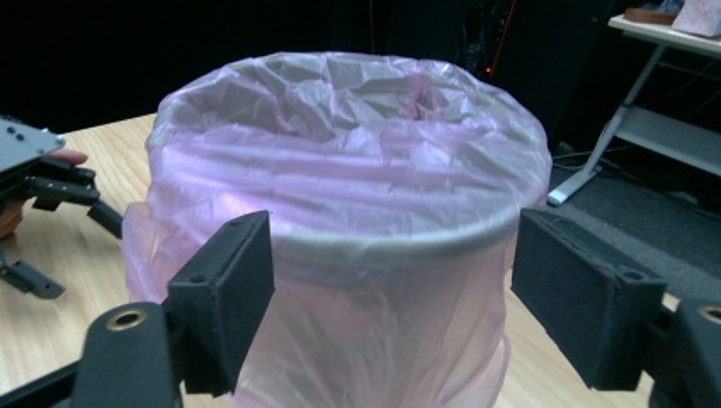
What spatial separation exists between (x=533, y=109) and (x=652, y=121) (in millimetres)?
484

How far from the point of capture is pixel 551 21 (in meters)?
1.62

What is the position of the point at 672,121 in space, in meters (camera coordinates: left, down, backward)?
(-1.334, -0.353, -1.565)

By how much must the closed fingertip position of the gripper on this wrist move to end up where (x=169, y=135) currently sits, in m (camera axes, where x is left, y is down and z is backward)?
(0.111, -0.043, -0.084)

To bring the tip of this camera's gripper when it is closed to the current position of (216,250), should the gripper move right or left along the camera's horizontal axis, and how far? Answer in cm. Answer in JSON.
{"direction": "left", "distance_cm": 3.8}

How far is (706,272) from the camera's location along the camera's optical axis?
54.59 inches

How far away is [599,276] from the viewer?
0.07 metres

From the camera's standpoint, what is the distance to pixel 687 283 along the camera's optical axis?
1.34 meters

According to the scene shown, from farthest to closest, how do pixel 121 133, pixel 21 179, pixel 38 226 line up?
pixel 121 133, pixel 38 226, pixel 21 179

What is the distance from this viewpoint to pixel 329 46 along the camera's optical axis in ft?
5.36

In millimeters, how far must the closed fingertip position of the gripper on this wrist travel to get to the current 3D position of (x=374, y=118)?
183

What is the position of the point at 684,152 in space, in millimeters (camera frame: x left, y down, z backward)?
(-1373, -220, -1552)

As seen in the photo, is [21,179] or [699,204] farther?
[699,204]

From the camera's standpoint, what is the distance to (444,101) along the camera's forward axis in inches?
10.41

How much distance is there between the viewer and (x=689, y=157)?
60.79 inches

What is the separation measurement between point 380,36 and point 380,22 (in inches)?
2.15

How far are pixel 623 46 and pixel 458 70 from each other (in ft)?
5.64

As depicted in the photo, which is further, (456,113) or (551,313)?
(456,113)

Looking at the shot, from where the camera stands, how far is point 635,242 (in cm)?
149.1

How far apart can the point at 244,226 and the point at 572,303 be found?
74 mm

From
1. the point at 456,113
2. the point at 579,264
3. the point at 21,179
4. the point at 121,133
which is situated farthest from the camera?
the point at 121,133

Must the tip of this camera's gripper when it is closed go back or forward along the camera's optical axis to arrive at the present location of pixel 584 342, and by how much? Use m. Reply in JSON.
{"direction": "back", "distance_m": 0.039}

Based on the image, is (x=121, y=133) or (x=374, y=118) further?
(x=121, y=133)

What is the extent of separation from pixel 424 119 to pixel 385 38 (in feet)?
4.97

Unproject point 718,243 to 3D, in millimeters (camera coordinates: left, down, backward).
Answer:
(-1488, 165, -1526)

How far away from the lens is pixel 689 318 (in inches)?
2.29

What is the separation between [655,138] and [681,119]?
118 mm
